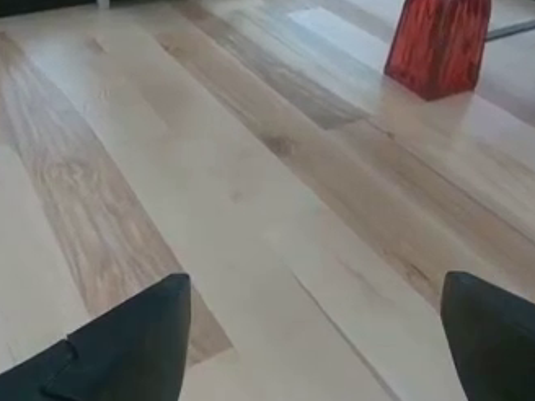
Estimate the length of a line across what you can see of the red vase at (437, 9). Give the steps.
Actual span ≈ 5.8 cm
Edge pixels: (405, 3), (489, 19)
Span in pixels = √((489 - 405)² + (19 - 3)²) = 86 px
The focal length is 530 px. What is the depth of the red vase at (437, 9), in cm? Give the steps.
Depth = focal length · actual span / span in pixels = 530 · 5.8 / 86 = 35.7 cm
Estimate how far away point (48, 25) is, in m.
0.457
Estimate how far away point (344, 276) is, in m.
0.250
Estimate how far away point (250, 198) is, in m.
0.291
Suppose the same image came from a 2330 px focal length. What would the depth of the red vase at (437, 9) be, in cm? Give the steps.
Depth = focal length · actual span / span in pixels = 2330 · 5.8 / 86 = 157.1 cm
